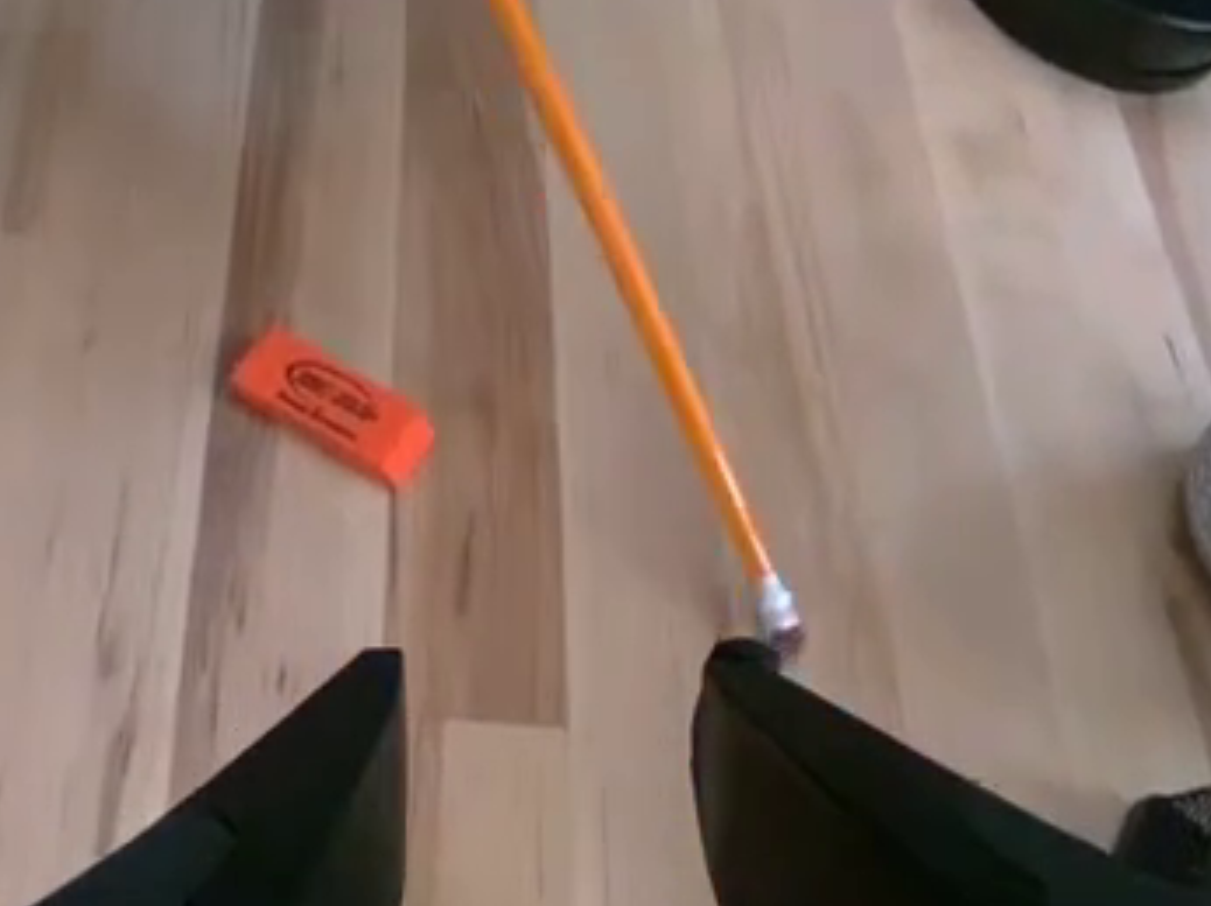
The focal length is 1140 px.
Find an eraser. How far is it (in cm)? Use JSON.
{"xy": [299, 386], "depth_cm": 27.2}
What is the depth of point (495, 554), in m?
0.27
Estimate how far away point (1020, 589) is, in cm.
30.2
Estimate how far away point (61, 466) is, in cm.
25.6
